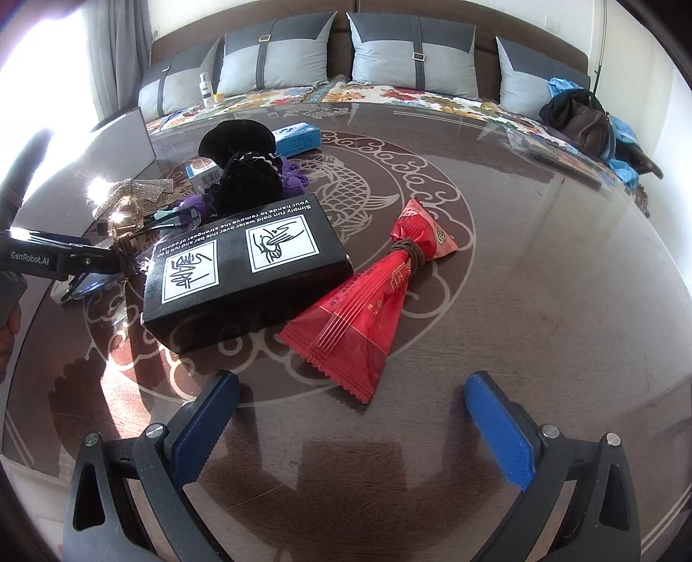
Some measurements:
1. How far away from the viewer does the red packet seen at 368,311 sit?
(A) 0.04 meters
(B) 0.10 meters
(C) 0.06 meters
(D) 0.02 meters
(B) 0.10 meters
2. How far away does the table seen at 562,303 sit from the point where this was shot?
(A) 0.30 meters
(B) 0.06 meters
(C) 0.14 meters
(C) 0.14 meters
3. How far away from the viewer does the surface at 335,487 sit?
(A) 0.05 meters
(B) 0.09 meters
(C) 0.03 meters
(B) 0.09 meters
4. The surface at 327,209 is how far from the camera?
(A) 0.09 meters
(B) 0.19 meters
(B) 0.19 meters
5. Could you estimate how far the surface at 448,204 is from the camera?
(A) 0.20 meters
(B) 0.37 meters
(A) 0.20 meters
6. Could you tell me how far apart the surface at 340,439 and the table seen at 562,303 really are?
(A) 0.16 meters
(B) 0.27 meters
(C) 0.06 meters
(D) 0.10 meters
(A) 0.16 meters
